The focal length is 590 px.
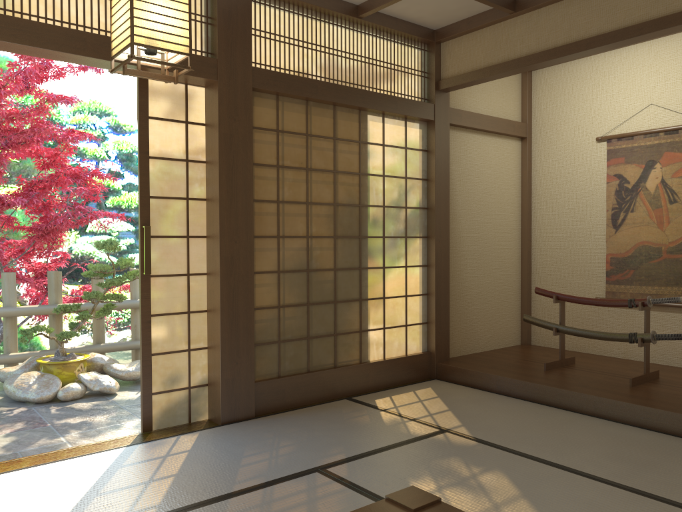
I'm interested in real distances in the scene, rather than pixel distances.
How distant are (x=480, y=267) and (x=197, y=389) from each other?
2.92 meters

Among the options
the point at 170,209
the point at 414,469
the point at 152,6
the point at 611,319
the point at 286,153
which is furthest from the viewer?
the point at 611,319

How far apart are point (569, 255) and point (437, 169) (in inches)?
65.1

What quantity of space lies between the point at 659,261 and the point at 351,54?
122 inches

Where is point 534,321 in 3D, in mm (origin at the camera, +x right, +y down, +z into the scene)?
(1648, 553, 5032)

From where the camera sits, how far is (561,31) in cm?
421

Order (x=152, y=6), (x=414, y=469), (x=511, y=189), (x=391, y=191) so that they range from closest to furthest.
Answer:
1. (x=152, y=6)
2. (x=414, y=469)
3. (x=391, y=191)
4. (x=511, y=189)

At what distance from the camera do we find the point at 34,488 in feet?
9.35

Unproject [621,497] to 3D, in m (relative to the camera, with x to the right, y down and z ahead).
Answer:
(1.29, 1.11, 2.72)

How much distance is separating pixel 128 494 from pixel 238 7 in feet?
9.77

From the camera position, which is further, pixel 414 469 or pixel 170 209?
pixel 170 209

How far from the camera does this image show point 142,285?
3.70 meters

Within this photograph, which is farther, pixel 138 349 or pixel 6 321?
pixel 138 349

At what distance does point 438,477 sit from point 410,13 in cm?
348

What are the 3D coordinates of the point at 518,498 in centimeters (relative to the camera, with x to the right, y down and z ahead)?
(82, 111, 272)

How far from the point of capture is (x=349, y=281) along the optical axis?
4624mm

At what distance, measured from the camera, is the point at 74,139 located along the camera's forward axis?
6271 millimetres

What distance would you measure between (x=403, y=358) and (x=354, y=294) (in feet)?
2.46

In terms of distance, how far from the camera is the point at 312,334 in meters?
4.41

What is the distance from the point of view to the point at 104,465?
314 cm

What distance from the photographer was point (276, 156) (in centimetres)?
419

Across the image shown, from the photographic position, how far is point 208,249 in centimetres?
394
